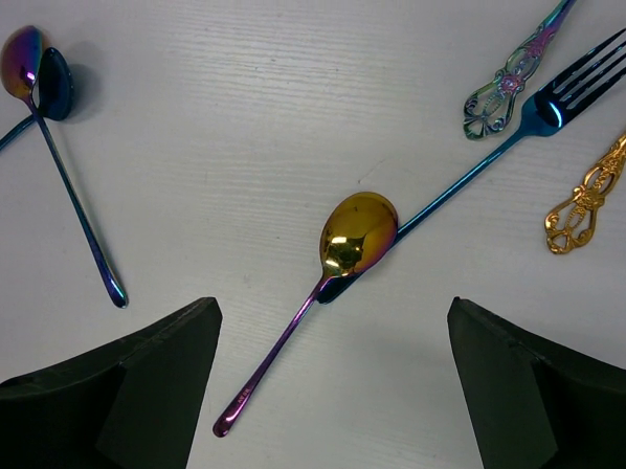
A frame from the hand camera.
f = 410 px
Query: If I crop the image to keep only what lies left of the gripper, will the ornate gold handle at <588, 201> still be in the crop?
Result: no
Query: Does hugging the left side of the frame give more or less clearance from the ornate gold handle at <588, 201> than hugging the right side?
Result: more
Query: If the photo is rotated 180 degrees, on which side of the ornate iridescent handle at <511, 75> does the purple handle at <280, 345> appear, right or left?
Result: right
Query: If the ornate iridescent handle at <511, 75> and the purple handle at <280, 345> traded places, would the purple handle at <280, 345> then be on the right or left of the ornate iridescent handle at <511, 75> in the photo?
Result: right
